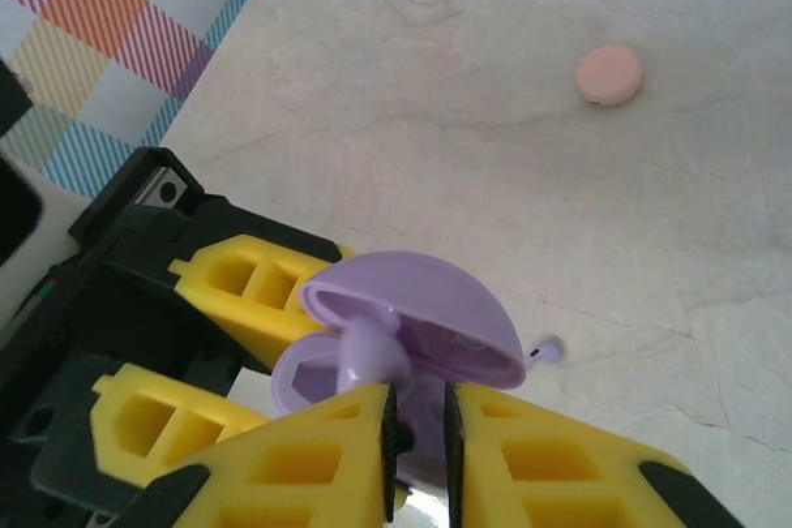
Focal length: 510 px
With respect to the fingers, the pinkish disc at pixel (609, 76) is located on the right.
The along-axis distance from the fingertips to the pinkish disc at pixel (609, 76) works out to 33 centimetres.
